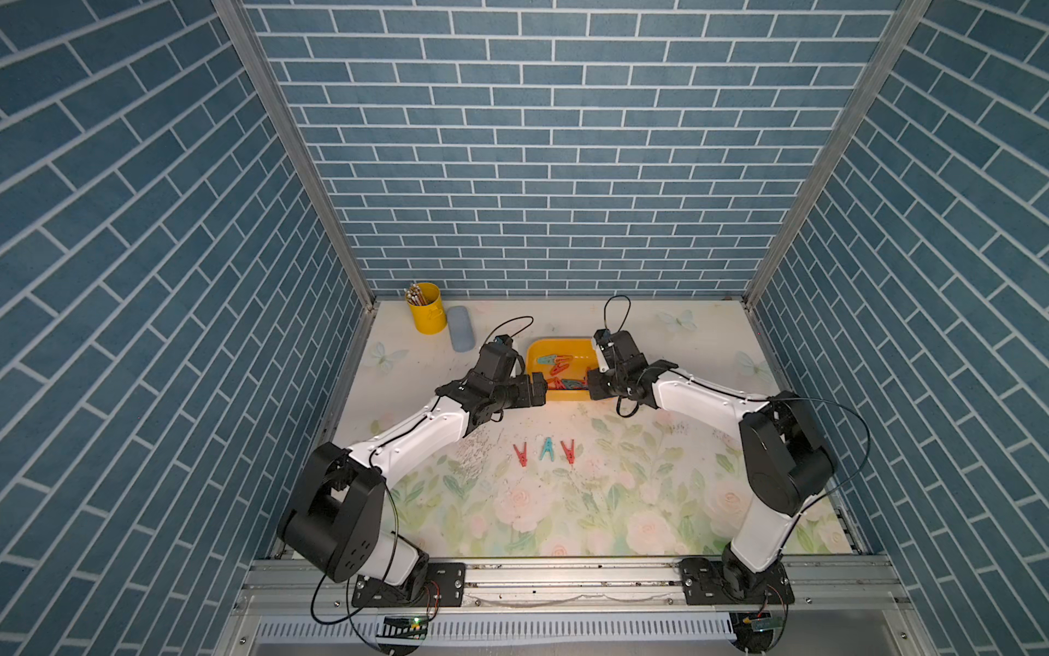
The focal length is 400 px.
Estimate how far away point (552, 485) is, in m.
0.877
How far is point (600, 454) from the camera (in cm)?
93.7
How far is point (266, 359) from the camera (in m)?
0.816
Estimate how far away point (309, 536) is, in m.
0.439
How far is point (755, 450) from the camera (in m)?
0.494
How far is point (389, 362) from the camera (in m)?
1.088
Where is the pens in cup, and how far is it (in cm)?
(413, 295), 100.0 cm
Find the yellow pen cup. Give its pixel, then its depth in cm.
(430, 317), 107.7 cm
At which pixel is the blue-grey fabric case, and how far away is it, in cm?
(461, 332), 112.0 cm
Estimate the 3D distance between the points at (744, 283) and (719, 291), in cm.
7.4
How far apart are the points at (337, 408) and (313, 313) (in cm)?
24.5
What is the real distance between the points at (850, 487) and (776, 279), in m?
0.569
